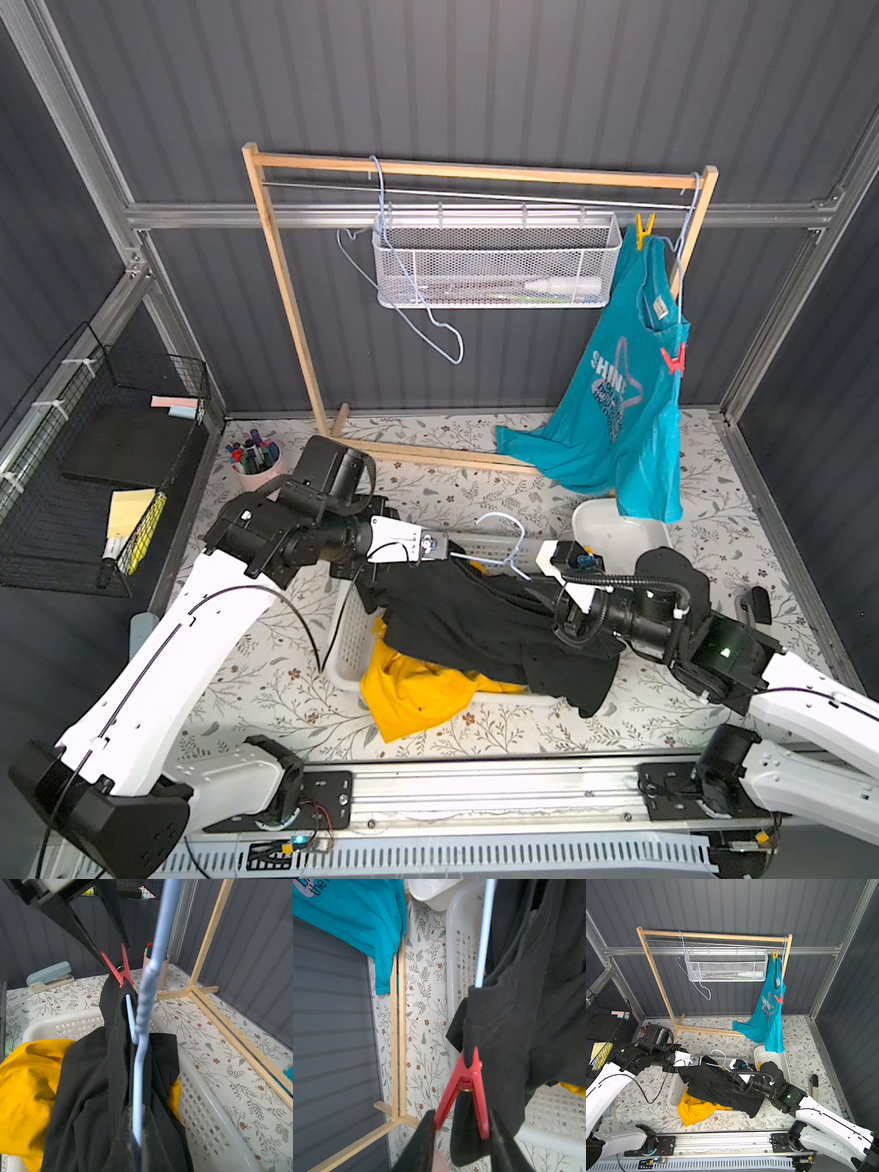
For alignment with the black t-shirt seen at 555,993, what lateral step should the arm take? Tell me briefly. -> Approximately 105 millimetres right.
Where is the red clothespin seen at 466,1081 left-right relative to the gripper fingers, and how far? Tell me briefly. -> Approximately 4 millimetres right.
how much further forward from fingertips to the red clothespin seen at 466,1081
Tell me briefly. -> 8 millimetres more.
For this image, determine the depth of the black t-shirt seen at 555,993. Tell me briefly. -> Approximately 180 millimetres.
